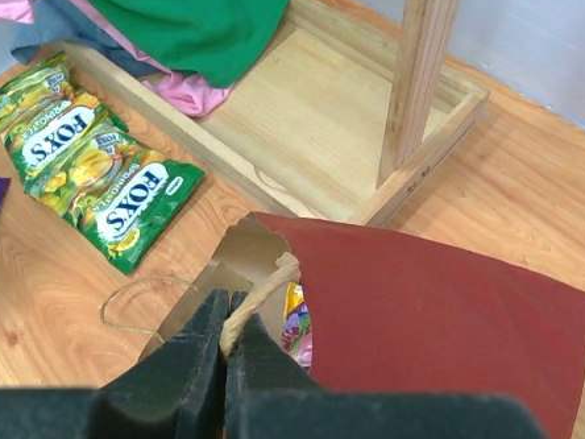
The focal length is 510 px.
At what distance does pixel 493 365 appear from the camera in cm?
26.9

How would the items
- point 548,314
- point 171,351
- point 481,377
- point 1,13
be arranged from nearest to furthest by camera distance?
1. point 171,351
2. point 481,377
3. point 548,314
4. point 1,13

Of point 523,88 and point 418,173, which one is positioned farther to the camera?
point 523,88

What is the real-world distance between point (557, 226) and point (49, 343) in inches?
20.64

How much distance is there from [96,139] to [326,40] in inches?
11.97

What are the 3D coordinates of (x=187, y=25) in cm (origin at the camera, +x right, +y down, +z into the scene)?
(-12.2, -22.4, 59.0)

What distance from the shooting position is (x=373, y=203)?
0.493 metres

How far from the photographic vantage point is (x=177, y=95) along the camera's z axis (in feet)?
2.003

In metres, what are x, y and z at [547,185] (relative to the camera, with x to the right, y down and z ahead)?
(0.261, -0.035, 0.548)

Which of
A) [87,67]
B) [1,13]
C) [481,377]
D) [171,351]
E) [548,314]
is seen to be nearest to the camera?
[171,351]

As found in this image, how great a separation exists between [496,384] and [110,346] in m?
0.368

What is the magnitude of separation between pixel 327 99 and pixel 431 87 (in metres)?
0.193

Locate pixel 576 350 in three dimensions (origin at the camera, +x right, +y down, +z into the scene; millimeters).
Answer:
(155, 72, 289)

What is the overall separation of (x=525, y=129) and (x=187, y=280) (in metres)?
0.400

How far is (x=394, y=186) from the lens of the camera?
1.638 feet

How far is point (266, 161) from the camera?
22.82 inches

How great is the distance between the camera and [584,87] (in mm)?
544

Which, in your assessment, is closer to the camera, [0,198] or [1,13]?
[1,13]

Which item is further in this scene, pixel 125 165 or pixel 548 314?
pixel 125 165

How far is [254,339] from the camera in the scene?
0.104m

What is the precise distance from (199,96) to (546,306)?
0.445 m

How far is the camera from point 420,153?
514mm

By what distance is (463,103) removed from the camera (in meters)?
0.536
